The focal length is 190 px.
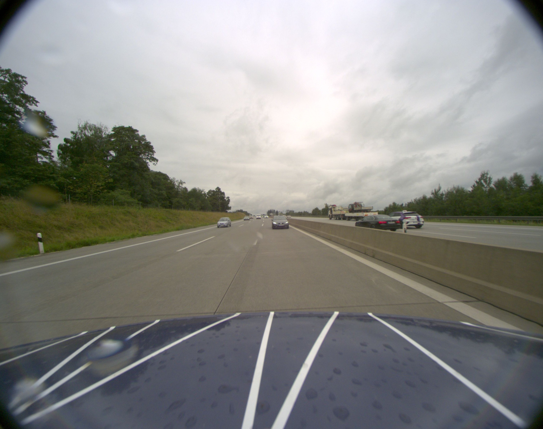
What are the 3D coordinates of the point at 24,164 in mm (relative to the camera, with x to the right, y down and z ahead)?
(-28376, -5914, 21795)

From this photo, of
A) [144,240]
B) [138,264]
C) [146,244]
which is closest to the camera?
[138,264]

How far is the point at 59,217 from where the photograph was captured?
652 inches

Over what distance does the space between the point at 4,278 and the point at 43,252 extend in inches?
211

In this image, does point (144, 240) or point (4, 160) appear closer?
point (144, 240)

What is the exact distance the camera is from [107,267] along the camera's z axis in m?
6.82

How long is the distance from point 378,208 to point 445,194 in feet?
167

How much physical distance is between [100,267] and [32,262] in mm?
4340

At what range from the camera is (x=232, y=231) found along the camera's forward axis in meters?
20.7

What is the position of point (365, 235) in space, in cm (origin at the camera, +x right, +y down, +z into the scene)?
(341, 69, 702)

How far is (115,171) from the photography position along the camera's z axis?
37.7 m

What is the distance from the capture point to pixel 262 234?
16549 millimetres

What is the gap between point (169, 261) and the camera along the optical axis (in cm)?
741

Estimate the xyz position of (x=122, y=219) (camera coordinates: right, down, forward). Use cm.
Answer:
(-1796, 30, 2280)

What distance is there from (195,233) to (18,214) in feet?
39.6

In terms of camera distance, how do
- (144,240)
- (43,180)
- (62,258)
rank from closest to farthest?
(62,258) → (144,240) → (43,180)

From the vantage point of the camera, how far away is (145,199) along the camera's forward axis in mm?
40506

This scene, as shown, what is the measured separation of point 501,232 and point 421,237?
6274 mm

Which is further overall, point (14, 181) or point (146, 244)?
point (14, 181)

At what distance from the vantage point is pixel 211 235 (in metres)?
16.7

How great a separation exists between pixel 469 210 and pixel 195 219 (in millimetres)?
70898

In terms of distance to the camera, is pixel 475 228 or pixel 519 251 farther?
pixel 475 228

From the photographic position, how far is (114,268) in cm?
670
